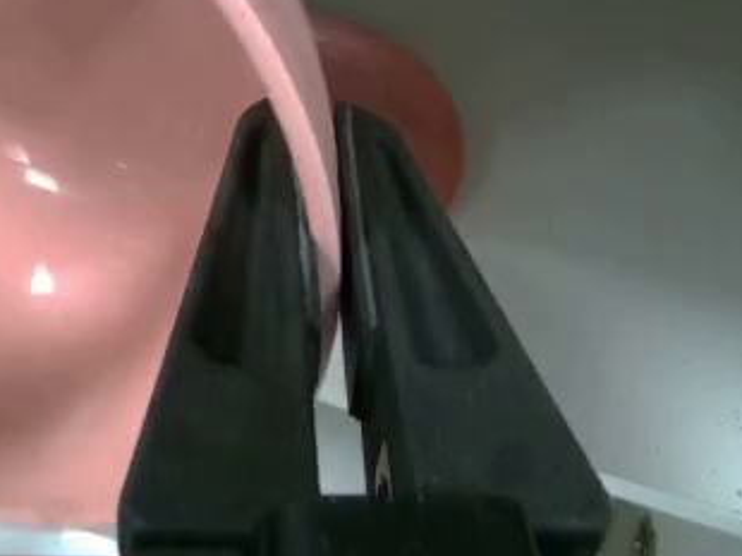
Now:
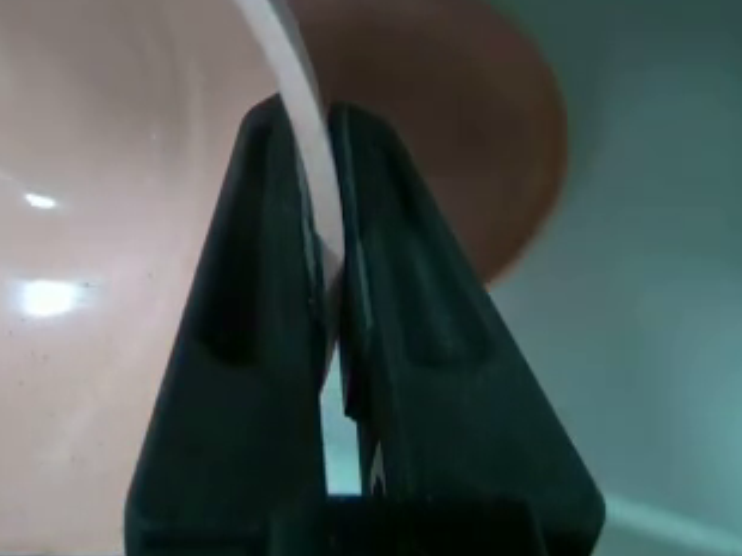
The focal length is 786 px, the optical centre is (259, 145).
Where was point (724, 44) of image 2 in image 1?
[603, 88]
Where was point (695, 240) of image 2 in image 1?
[569, 241]
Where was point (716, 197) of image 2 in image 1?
[588, 208]
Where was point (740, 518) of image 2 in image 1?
[587, 448]
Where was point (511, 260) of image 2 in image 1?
hidden
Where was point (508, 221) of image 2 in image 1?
hidden
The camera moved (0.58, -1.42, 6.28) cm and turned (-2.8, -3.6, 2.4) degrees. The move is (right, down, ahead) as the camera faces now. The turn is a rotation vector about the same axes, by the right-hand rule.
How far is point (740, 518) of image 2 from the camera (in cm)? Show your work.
Match in image 1: (587, 448)
Lens distortion: small
Without the rotation = (587, 448) rotated by (2.8, 3.6, -2.4) degrees = (652, 398)
Parallax in y = 398 - 518 = -120 px
Pixels from centre = 398 - 145 = 253 px
Depth = (focal length * move down - pixels from centre * move ahead) / parallax = (786 * (-1.42) - 253 * 6.28) / (-120) = (-1116.12 - 1588.84) / (-120) = -2704.96 / (-120) = 22.5 cm
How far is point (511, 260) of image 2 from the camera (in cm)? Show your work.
Match in image 1: hidden, so can't triangulate
Depth by eye: about 27.0 cm
